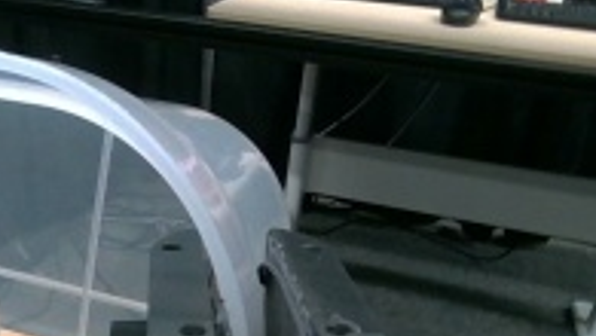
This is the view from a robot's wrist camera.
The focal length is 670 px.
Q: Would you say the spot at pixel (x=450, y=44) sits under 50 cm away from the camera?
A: no
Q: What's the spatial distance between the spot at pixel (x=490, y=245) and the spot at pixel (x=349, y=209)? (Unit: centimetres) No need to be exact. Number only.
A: 42
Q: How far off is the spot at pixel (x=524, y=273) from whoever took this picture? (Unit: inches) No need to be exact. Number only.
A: 76
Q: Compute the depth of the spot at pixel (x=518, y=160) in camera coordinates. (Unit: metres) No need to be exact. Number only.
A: 1.98
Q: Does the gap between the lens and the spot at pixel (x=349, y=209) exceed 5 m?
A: no
